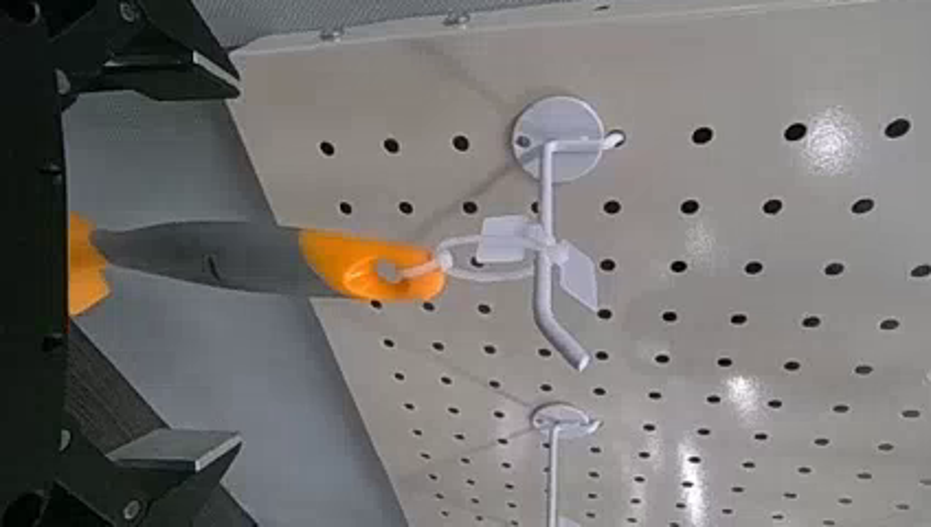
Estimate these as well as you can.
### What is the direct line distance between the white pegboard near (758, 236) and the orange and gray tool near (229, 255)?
189 mm

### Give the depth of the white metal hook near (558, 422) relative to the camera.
279 mm

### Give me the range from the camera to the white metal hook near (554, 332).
104 mm

